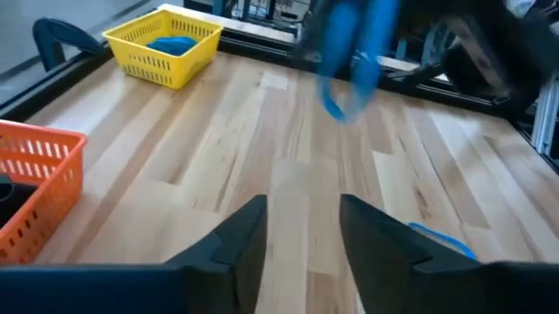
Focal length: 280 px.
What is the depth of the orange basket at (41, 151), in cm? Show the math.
Actual span ≈ 9.2 cm
Edges: (43, 127), (43, 245)
Span in pixels = 245 - 127 = 118 px
Depth = focal length × actual span / span in pixels = 280 × 9.2 / 118 = 21.8 cm
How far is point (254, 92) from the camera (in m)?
0.445
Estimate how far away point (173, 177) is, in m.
0.290
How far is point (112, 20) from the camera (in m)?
2.550
